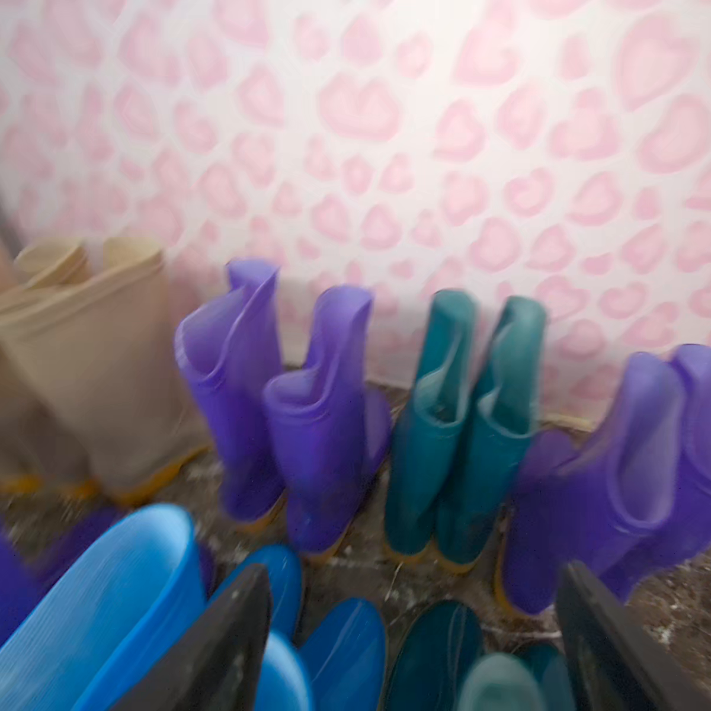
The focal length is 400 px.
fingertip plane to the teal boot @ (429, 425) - 16.5 cm
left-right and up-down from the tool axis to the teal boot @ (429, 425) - 1.1 cm to the right, then 7.6 cm down
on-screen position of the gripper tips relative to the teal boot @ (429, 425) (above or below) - below
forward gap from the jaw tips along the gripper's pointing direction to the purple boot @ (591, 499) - 14.7 cm
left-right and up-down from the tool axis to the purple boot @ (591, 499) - 12.5 cm to the right, then 12.0 cm down
